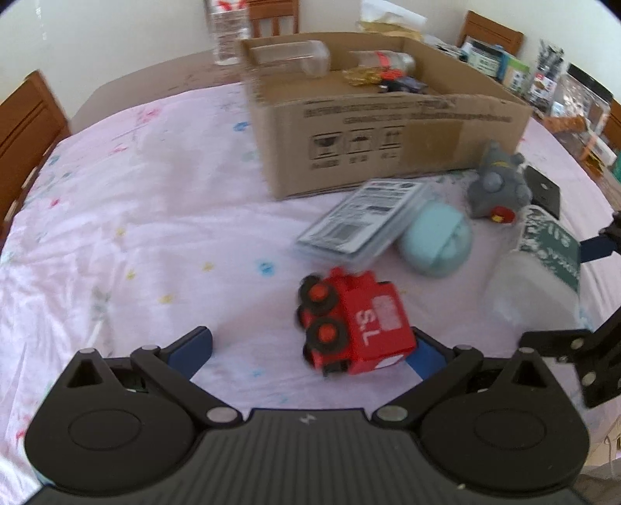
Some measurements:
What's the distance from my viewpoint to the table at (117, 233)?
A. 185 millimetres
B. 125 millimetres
A.

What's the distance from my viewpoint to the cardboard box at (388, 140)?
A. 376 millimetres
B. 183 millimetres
B.

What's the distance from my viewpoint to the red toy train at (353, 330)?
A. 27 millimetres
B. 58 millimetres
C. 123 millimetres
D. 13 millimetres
C.

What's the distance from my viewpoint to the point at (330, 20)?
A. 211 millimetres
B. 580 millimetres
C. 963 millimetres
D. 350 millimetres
C.

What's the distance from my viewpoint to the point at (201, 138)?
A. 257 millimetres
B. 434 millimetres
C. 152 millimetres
A.

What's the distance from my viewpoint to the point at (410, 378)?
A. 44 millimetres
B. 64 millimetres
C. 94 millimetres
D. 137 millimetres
D.

